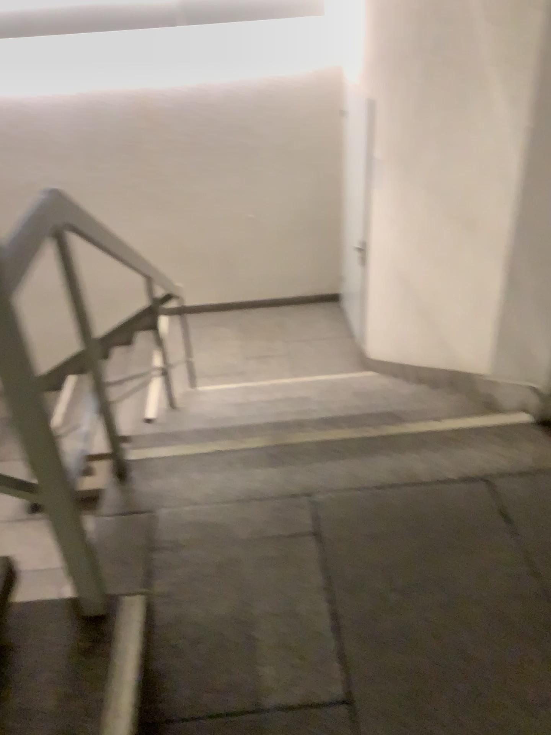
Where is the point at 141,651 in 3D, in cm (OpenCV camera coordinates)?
(-31, 68, 144)

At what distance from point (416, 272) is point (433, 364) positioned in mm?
629

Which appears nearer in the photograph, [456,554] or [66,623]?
[66,623]

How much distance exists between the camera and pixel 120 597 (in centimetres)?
145

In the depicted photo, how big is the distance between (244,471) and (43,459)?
3.19ft

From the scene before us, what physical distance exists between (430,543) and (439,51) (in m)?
2.90

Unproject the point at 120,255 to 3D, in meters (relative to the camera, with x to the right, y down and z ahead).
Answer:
(-0.52, -0.35, 2.08)

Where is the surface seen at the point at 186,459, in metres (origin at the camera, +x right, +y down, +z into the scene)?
(-0.31, 0.35, 2.17)

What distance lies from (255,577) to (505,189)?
1831 mm

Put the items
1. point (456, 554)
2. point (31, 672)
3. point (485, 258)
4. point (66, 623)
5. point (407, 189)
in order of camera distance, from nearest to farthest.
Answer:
point (31, 672) < point (66, 623) < point (456, 554) < point (485, 258) < point (407, 189)

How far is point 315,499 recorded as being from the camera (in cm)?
193

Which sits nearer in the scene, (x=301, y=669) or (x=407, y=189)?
(x=301, y=669)

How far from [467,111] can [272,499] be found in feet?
7.02

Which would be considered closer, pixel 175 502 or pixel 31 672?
pixel 31 672

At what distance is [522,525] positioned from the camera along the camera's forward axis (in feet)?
5.91

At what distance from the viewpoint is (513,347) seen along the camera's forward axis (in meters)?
2.44

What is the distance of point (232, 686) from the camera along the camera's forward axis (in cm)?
142

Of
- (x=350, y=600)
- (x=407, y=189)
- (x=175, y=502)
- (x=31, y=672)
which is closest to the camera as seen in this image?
(x=31, y=672)

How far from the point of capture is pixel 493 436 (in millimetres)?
2168

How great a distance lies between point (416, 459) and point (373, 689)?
2.69 ft

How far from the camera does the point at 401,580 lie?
165 cm

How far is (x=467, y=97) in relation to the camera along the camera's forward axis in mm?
2967

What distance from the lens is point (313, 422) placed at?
249 cm
